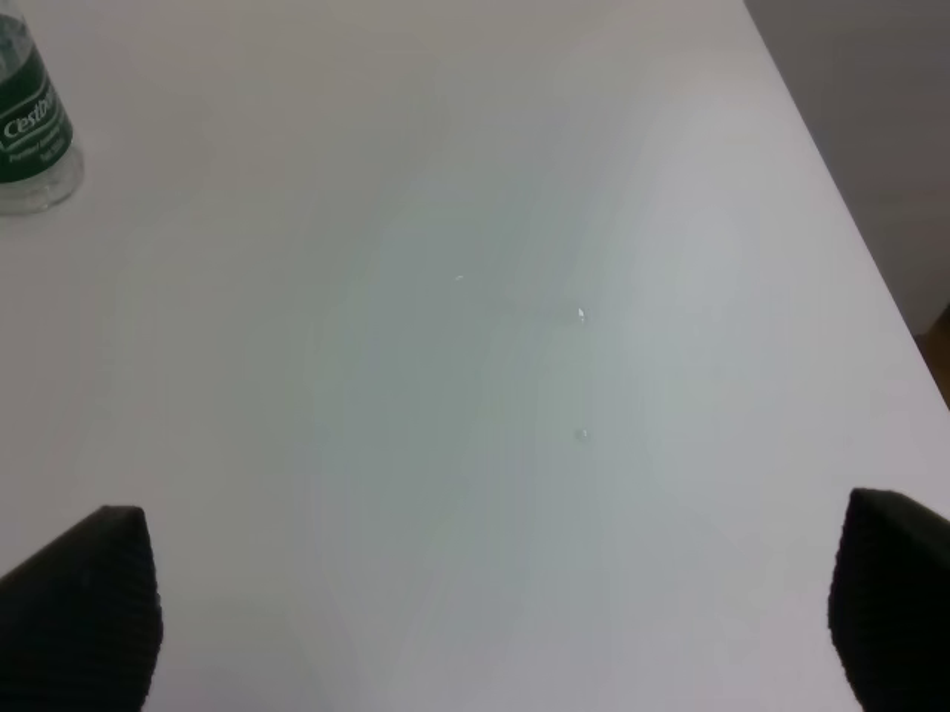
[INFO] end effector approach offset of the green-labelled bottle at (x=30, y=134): 11.1 inches
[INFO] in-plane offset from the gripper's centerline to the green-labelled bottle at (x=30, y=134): left: 6.9 inches / up: 0.6 inches
